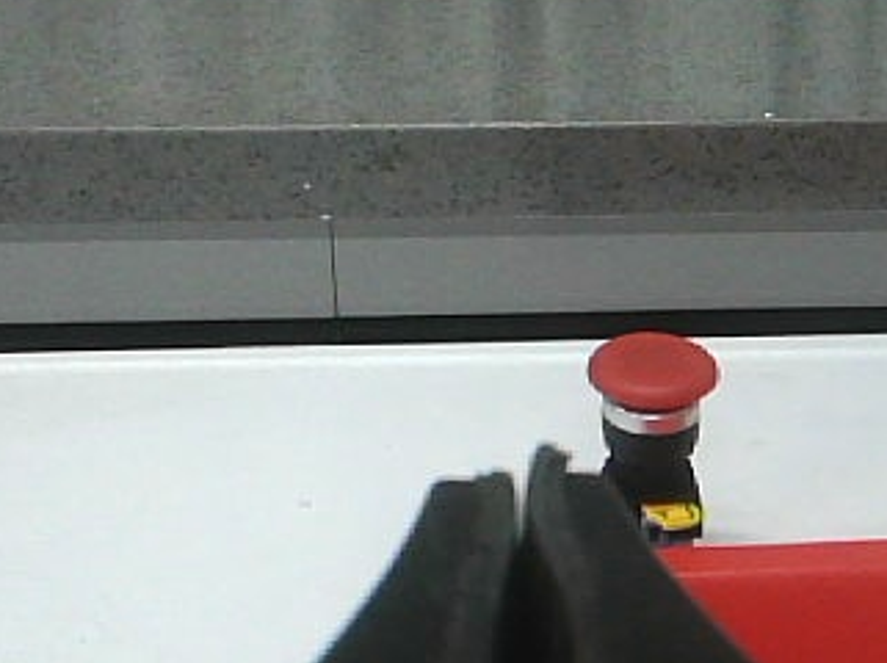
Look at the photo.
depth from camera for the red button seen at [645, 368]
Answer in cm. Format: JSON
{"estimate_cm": 39.4}
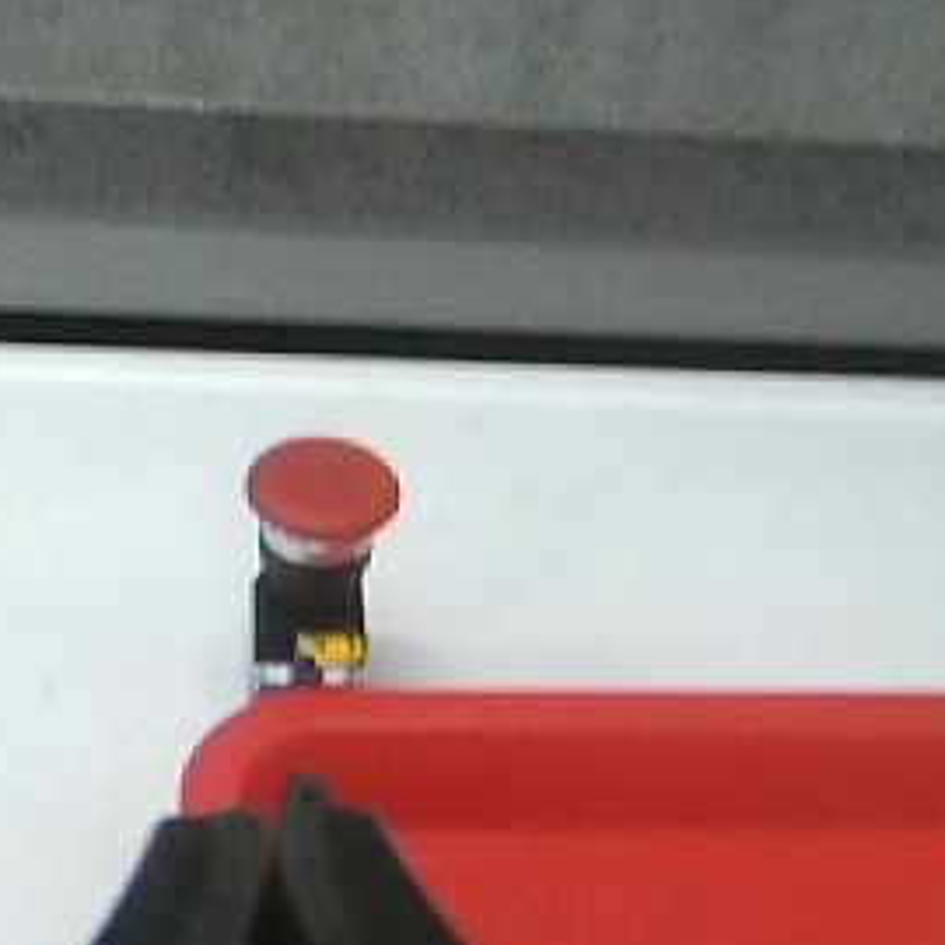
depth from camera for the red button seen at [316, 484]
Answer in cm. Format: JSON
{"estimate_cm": 42.0}
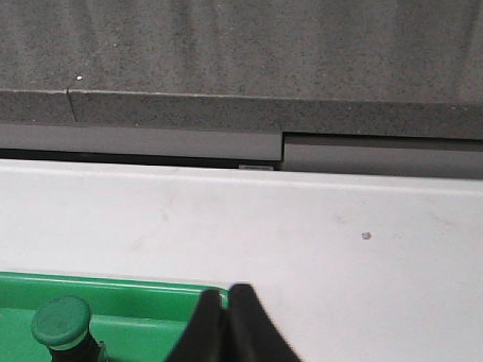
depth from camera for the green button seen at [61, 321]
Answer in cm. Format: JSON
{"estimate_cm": 34.5}
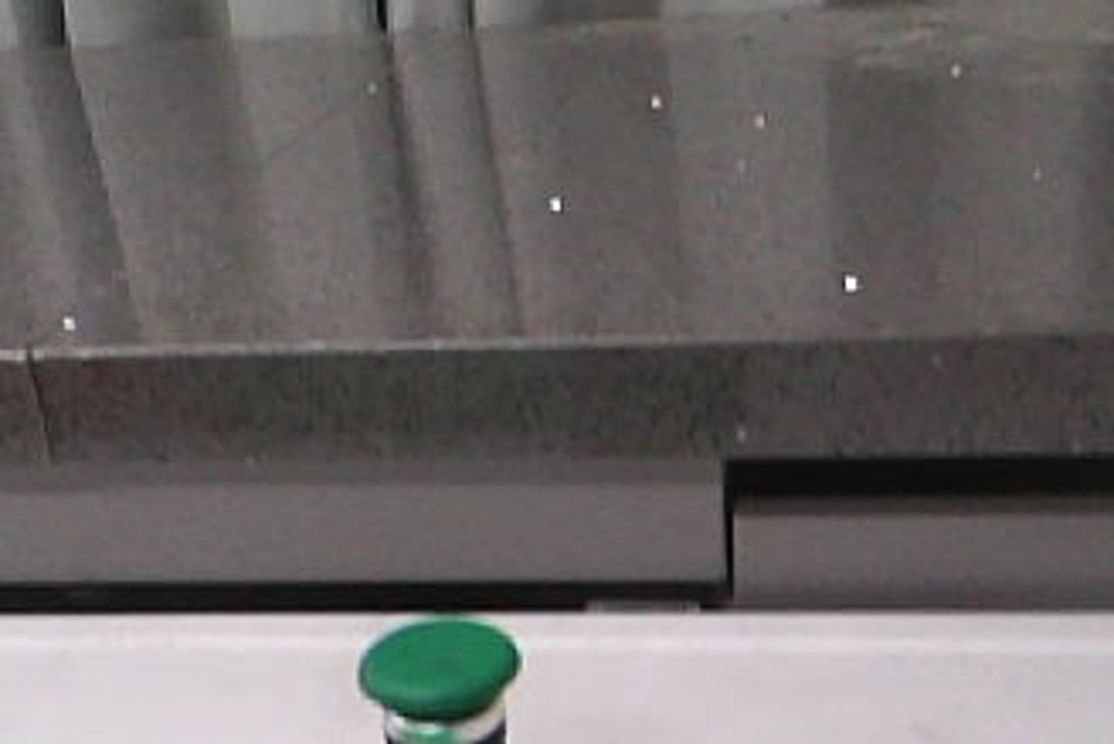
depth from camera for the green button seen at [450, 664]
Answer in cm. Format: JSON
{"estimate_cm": 39.1}
